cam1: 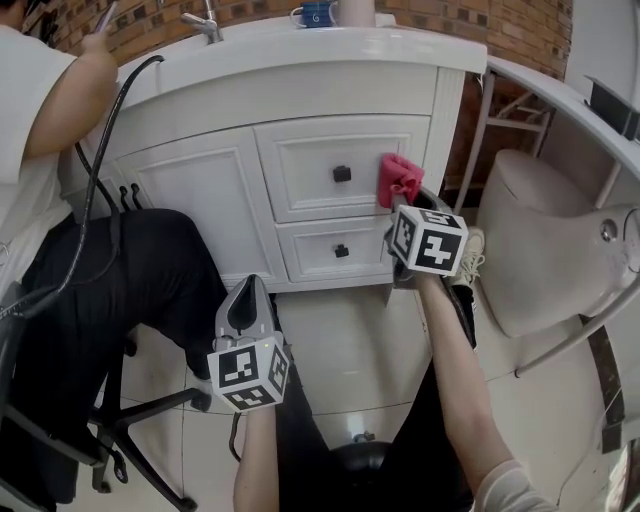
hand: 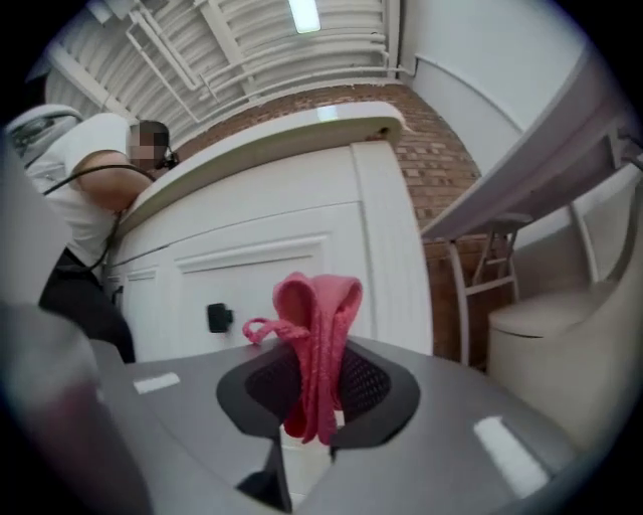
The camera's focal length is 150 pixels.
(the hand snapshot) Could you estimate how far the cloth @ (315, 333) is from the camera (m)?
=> around 0.09 m
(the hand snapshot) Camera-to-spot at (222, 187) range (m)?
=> around 0.19 m
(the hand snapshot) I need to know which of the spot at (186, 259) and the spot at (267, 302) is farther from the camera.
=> the spot at (186, 259)
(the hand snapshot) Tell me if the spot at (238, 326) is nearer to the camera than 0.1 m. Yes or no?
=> no
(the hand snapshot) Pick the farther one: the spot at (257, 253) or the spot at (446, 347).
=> the spot at (446, 347)
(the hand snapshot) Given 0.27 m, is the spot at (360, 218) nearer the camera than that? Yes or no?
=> yes
